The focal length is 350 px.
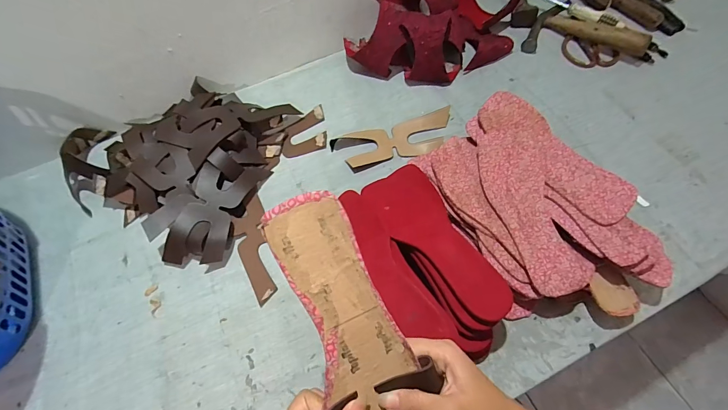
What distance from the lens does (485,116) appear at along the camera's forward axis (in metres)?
0.530

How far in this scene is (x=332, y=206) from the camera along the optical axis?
25.4cm

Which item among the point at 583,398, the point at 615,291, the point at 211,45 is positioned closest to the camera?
the point at 615,291

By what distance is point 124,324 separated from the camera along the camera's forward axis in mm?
498

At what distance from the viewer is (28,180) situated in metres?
0.628

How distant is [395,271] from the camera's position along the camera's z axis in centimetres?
42.9

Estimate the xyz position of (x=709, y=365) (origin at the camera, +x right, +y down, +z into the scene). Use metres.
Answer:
(1.039, 0.483, 1.066)

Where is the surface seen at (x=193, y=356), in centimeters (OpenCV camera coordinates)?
(-22.6, 20.0, 47.0)

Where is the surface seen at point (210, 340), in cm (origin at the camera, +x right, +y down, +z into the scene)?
(-20.7, 18.4, 48.0)

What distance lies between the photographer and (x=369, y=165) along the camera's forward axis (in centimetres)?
60.8

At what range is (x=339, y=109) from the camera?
66.6cm

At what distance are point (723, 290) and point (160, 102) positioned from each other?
1.565 meters

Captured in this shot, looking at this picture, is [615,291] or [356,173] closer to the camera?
[615,291]

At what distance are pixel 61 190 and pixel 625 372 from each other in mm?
1517

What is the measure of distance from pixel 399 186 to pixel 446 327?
0.207m

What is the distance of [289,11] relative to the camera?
0.642 metres

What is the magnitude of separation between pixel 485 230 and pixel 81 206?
0.648 meters

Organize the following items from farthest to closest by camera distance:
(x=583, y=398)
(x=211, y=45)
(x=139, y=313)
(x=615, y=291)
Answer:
(x=583, y=398), (x=211, y=45), (x=139, y=313), (x=615, y=291)

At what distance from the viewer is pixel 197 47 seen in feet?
1.993

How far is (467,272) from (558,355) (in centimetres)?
16.5

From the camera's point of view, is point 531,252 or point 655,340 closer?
point 531,252

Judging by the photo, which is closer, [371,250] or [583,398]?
[371,250]

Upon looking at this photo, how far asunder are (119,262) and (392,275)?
1.387 feet
